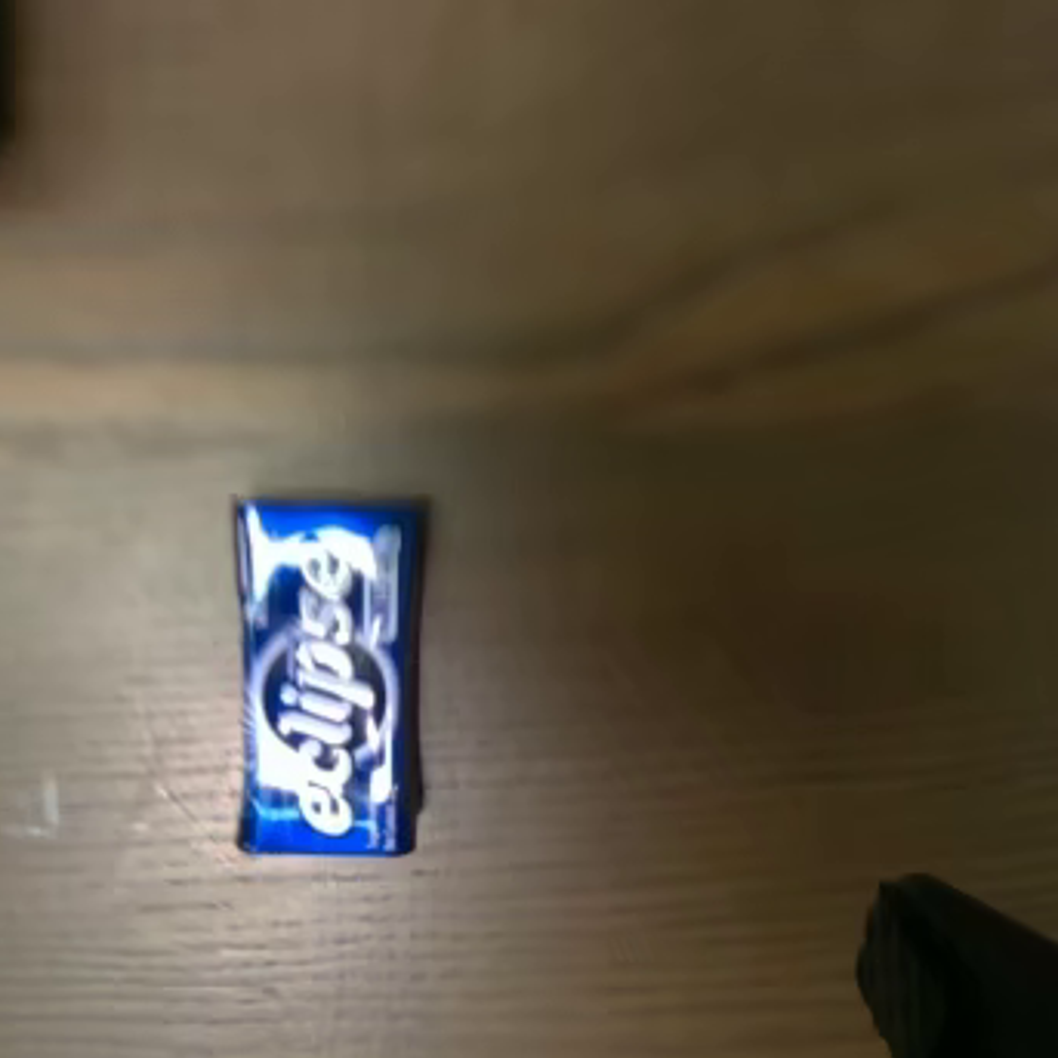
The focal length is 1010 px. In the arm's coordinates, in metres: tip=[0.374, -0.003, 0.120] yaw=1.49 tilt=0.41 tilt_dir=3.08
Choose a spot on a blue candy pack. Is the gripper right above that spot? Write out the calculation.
Blue candy pack: pixel (325, 714)
Spot straight below the gripper: (416, 662)
Error right in the image: about -0.018 m
Error up in the image: about -0.011 m
Image right, in the arm's axes = (cos(yaw), sin(yaw)) = (cos(1.49), sin(1.49)) = (0.081, 0.997)
Image up, in the arm's axes = (-sin(yaw), cos(yaw)) = (-0.997, 0.081)
Move = error right * image right + error up * image up = -0.018 * (0.081, 0.997) + (-0.011) * (-0.997, 0.081) = (0.010, -0.019) m
Target = tip + move = (0.374, -0.003) + (0.010, -0.019) = (0.384, -0.022) m
Length of the move = sqrt(0.010^2 + (-0.019)^2) = 0.021 m
Lined up (within 0.02 m)? 0.021 >= 0.02, so no
